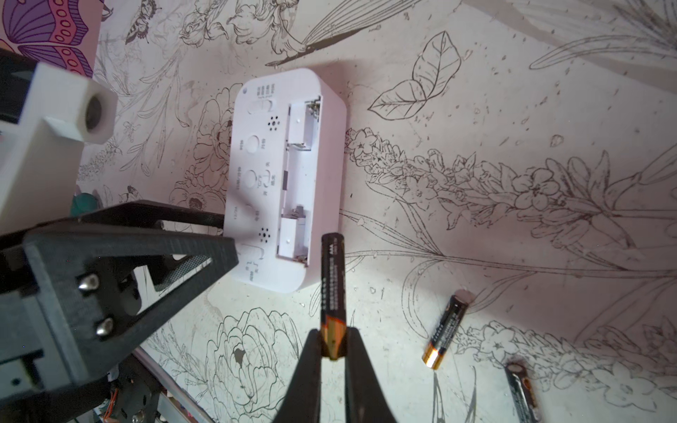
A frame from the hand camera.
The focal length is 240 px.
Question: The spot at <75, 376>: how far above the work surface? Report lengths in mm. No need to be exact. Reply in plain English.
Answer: Its height is 124 mm.

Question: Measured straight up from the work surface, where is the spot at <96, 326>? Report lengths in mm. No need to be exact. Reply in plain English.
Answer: It's 119 mm up.

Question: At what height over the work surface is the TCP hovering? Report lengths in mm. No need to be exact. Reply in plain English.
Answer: I'd estimate 82 mm.

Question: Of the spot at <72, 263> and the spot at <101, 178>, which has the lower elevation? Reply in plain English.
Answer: It's the spot at <101, 178>.

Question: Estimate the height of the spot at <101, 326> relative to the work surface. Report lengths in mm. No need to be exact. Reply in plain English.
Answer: It's 117 mm up.

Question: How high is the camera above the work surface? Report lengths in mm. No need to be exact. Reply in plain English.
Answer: The camera is at 170 mm.

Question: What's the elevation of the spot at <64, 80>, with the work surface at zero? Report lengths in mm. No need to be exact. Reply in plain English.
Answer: It's 125 mm up.

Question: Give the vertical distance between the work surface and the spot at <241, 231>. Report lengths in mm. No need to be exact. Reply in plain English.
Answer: It's 47 mm up.

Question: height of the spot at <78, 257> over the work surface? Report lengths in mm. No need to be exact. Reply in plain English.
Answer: Its height is 127 mm.

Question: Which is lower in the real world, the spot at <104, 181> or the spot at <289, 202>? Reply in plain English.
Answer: The spot at <104, 181> is lower.

